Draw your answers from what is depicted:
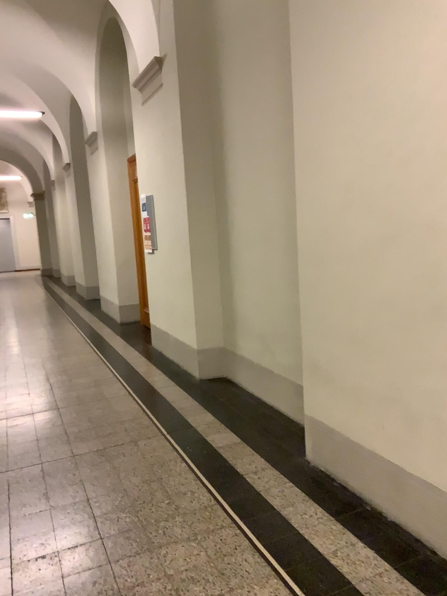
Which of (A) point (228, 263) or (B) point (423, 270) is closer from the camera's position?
(B) point (423, 270)

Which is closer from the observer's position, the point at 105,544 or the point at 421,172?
the point at 421,172

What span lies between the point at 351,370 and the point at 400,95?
51.7 inches

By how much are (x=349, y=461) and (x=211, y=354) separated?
86.6 inches

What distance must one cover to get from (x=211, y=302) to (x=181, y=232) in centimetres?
74

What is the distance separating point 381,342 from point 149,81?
3773mm

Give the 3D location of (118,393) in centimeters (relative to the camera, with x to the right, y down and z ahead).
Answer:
(-92, 90, 440)

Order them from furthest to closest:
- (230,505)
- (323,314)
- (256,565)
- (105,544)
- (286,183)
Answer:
(286,183), (323,314), (230,505), (105,544), (256,565)

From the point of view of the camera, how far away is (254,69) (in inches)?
143

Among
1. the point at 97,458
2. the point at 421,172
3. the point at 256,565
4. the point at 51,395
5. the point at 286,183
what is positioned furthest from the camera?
the point at 51,395

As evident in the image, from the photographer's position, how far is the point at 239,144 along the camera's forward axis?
13.3ft

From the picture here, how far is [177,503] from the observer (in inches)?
103

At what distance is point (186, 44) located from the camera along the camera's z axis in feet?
14.6

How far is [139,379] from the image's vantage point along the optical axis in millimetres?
4820

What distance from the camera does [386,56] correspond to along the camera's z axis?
2.09m

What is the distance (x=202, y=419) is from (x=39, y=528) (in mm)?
1512

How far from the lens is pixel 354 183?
238cm

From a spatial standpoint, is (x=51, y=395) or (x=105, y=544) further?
(x=51, y=395)

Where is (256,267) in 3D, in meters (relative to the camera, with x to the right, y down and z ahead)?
(0.27, -0.19, 3.97)

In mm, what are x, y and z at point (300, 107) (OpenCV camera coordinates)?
(422, -999, 2695)

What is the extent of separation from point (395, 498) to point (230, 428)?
4.72 feet

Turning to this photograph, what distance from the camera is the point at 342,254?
8.27 ft

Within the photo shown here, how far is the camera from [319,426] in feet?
9.47
